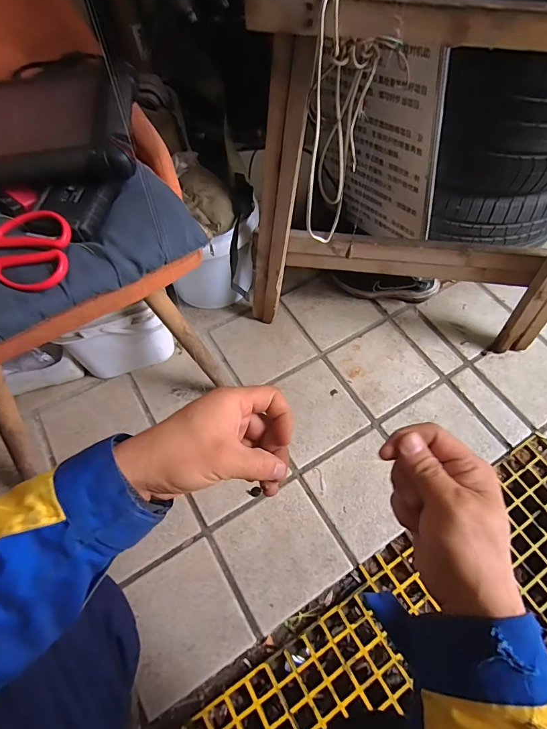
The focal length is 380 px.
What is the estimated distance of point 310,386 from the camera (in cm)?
88.8

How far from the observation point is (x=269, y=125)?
627 millimetres

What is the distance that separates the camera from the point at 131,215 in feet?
1.717

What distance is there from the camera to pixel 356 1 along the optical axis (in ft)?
1.544

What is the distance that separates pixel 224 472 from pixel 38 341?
360 mm

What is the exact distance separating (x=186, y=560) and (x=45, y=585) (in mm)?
488

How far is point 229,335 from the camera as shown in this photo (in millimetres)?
954

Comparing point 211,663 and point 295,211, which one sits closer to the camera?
point 211,663

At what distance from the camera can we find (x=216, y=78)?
102.3 centimetres

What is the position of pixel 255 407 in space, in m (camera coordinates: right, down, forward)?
(-0.016, 0.038, 0.327)

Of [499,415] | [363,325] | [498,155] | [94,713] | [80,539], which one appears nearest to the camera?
[80,539]

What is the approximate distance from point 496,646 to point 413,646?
81mm

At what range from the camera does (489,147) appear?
74.4 centimetres

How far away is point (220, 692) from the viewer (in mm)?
612

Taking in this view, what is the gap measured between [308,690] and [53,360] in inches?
31.25

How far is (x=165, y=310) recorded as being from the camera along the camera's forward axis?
2.142 feet

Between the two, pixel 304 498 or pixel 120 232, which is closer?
pixel 120 232

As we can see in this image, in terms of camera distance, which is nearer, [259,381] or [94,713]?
[94,713]

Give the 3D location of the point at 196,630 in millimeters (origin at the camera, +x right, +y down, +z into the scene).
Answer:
(-135, 467, 649)

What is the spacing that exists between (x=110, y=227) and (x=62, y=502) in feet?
1.249

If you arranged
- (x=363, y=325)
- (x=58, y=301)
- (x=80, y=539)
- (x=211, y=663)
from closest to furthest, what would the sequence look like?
(x=80, y=539), (x=58, y=301), (x=211, y=663), (x=363, y=325)

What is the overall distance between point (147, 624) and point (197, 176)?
0.839 metres

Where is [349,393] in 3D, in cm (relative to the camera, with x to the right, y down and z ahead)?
(17.9, 7.0, 87.8)
